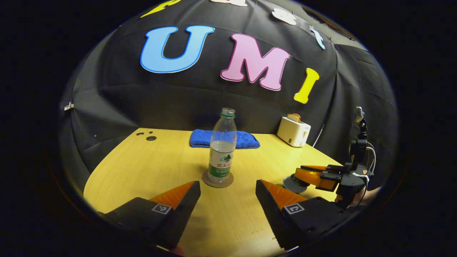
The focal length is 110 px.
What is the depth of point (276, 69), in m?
0.525
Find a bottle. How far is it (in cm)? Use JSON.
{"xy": [222, 143], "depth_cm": 26.0}
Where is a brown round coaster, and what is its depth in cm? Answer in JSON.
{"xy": [216, 185], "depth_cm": 31.2}
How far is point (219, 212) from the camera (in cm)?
21.7
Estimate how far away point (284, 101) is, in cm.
65.3
